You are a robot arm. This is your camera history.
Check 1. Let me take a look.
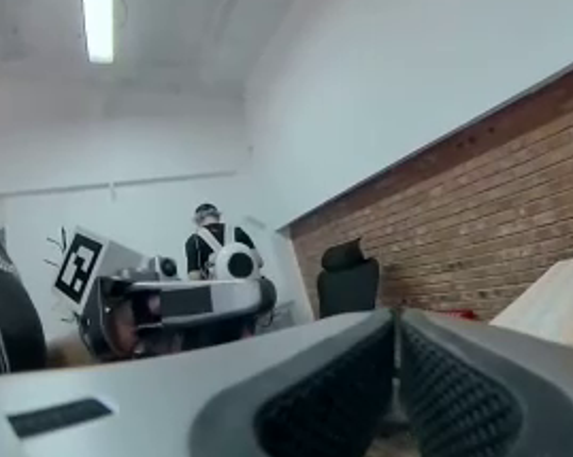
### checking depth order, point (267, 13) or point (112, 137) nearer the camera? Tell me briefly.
Should be point (267, 13).

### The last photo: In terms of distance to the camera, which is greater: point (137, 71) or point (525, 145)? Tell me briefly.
It's point (137, 71).

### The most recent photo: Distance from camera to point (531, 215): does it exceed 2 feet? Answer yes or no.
Yes

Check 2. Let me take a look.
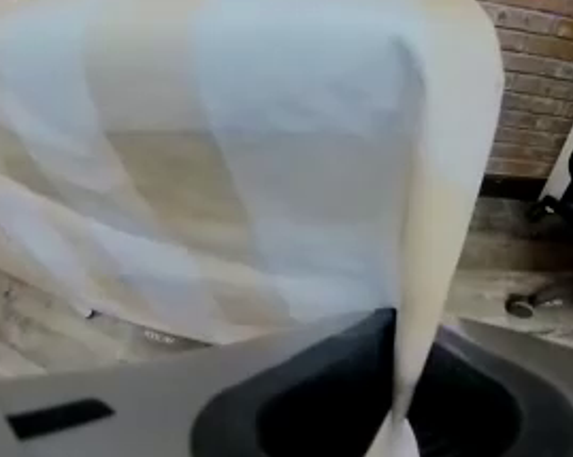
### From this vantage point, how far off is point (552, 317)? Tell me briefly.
About 2.2 feet from the camera.

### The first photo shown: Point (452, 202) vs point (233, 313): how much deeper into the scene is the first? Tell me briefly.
4.2 feet.

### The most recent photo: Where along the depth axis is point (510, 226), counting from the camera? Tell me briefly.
Maybe 2.9 feet.

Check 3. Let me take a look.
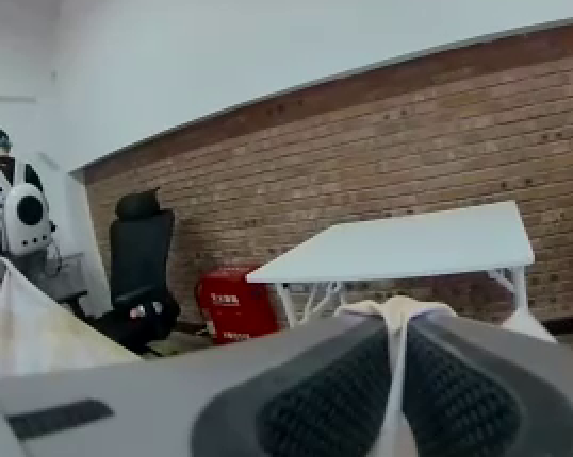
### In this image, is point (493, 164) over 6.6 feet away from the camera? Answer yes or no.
No

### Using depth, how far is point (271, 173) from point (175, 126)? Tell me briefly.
Looks like 2.3 feet.

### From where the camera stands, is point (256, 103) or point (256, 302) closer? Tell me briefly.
I'd say point (256, 103).

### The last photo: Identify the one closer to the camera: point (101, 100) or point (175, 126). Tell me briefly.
I'd say point (175, 126).

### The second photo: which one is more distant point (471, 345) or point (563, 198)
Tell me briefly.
Point (563, 198) lies farther out.

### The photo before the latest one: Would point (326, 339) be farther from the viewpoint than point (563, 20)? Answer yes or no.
No

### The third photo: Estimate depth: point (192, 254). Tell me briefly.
Close to 7.8 feet.

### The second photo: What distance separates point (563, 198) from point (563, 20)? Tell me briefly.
Looks like 1.9 feet.

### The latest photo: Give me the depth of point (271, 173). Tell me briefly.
Estimated at 6.0 feet.

